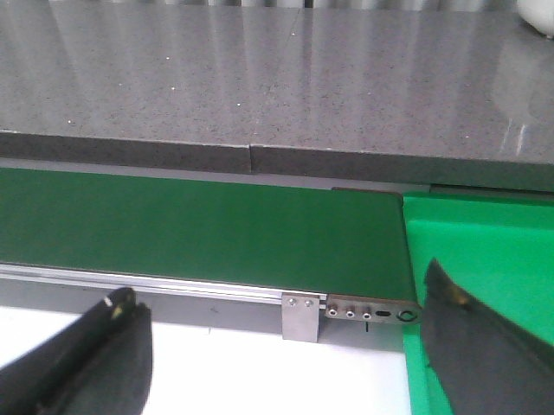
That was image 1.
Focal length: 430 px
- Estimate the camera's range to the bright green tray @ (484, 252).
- ~502 mm
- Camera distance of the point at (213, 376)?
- ~388 mm
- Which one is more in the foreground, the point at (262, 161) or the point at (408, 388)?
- the point at (408, 388)
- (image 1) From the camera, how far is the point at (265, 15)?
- ~988 mm
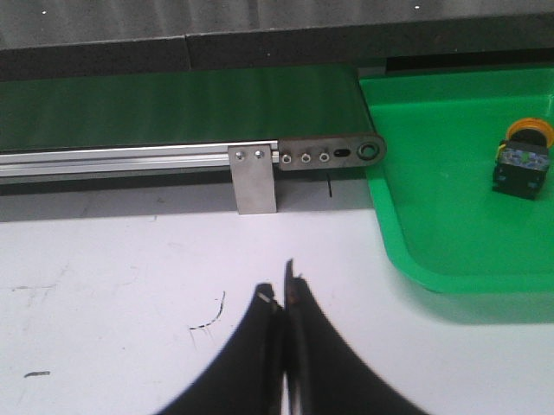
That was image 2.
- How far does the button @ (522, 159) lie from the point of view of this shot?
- ~343 mm
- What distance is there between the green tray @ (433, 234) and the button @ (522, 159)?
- ~97 mm
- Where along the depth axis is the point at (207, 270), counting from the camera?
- ~318 mm
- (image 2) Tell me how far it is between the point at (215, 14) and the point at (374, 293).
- ~415 mm
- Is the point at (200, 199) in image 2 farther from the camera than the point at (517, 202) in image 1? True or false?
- false
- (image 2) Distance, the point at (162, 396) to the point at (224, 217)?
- ~156 mm
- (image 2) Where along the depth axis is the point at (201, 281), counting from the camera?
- ~310 mm
